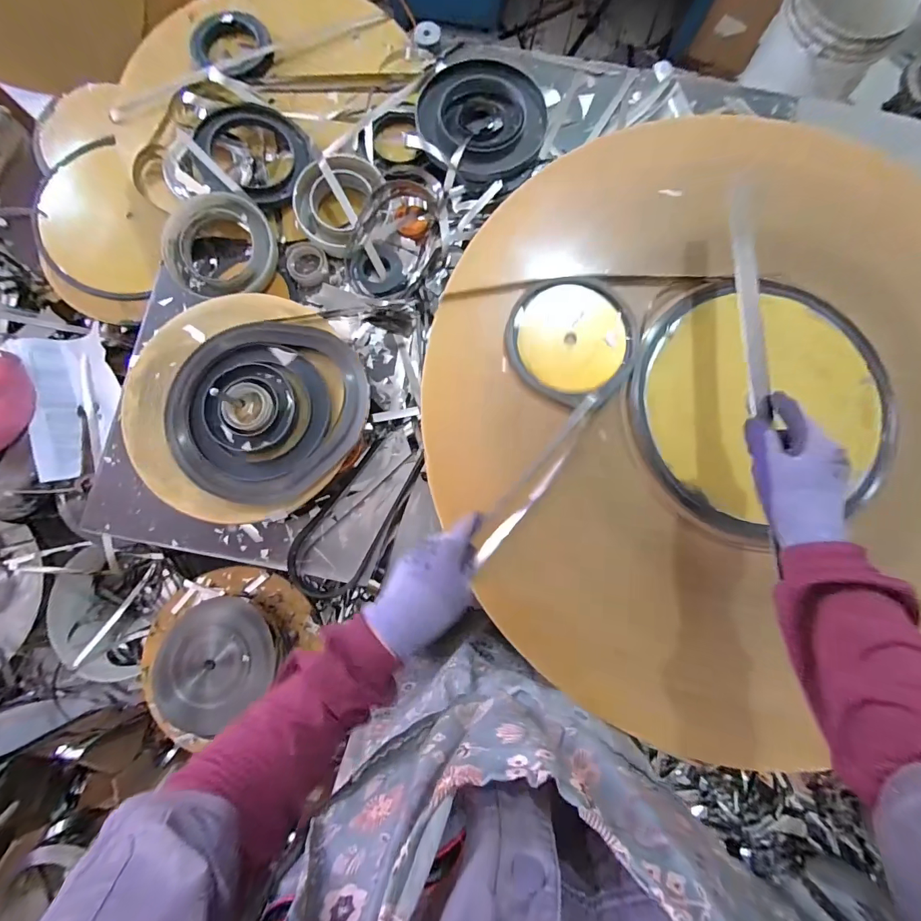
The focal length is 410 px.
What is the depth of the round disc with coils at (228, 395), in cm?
50.9
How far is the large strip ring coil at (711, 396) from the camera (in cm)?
50.0
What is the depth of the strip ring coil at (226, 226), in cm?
55.7
